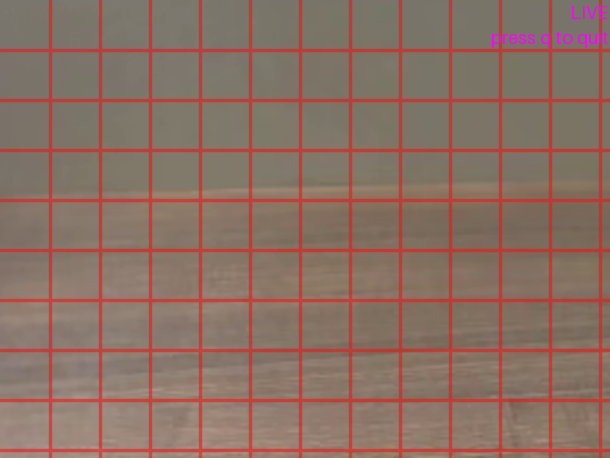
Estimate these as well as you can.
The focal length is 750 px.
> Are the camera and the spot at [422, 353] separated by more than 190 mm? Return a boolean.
True
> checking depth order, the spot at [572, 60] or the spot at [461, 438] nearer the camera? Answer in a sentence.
Of the spot at [572, 60] and the spot at [461, 438], nearest the camera position is the spot at [461, 438].
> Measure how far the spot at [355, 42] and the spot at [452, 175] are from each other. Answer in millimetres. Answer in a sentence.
The 3D distance between the spot at [355, 42] and the spot at [452, 175] comes to 137 mm.
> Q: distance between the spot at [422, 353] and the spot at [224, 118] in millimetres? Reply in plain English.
Straight-line distance, the spot at [422, 353] to the spot at [224, 118]: 283 mm.
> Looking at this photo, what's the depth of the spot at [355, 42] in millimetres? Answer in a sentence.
The spot at [355, 42] is at a depth of 576 mm.
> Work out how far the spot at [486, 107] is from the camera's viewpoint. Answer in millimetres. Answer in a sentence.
The depth of the spot at [486, 107] is 593 mm.
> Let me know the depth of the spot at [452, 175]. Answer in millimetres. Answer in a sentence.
The distance between the camera and the spot at [452, 175] comes out to 622 mm.
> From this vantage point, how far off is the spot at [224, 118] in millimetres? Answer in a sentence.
From the lens, the spot at [224, 118] is about 611 mm away.
